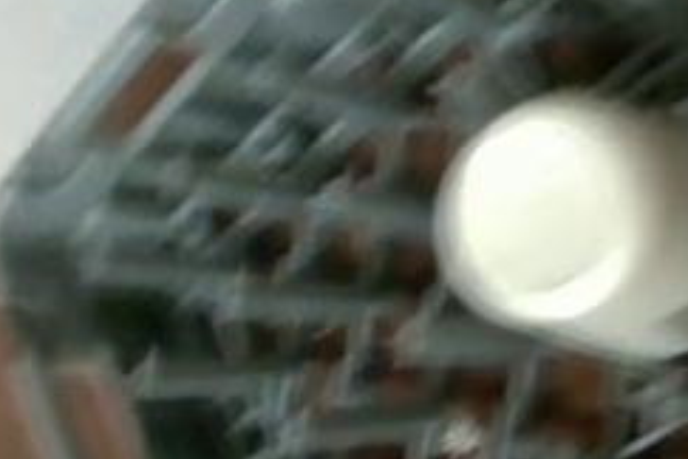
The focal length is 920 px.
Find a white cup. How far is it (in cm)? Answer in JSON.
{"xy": [610, 222], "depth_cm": 21.7}
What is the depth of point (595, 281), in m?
0.22
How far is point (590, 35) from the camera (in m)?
0.32
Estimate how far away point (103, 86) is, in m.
0.35
